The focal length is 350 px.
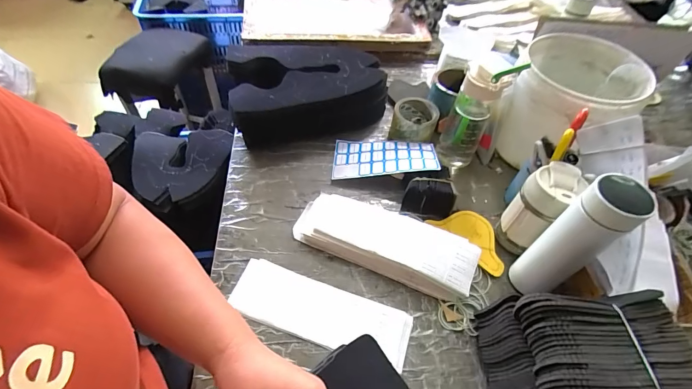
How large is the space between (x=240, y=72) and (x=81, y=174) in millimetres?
521

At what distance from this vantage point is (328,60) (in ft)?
2.47

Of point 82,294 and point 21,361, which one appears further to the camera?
point 82,294

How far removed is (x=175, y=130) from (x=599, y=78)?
0.95 metres

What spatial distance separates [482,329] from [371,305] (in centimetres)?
15.9

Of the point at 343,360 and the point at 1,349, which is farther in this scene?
the point at 343,360

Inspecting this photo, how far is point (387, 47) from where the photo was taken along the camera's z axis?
92.2cm

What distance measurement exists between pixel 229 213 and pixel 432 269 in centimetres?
35.4

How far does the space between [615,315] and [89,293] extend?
47.3 cm

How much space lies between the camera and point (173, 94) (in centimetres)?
118.7

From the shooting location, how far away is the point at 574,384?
1.077ft

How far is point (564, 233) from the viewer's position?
1.496ft

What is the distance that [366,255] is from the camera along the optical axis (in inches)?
21.69

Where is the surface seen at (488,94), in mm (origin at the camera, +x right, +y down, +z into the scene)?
(234, -164, 586)

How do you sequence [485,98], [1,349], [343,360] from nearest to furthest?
[1,349], [343,360], [485,98]

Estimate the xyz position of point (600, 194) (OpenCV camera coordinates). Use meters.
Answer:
(0.287, 0.000, 0.403)

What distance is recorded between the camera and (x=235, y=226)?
59.5 centimetres

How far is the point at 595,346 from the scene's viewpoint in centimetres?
34.4

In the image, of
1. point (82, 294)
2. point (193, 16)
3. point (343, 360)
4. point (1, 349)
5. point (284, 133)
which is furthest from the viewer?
point (193, 16)

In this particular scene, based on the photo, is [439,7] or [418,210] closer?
[418,210]

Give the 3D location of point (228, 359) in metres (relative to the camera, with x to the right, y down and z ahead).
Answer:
(-0.094, 0.132, 0.275)

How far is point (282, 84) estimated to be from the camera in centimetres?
70.2

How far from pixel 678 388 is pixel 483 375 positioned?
20.8cm
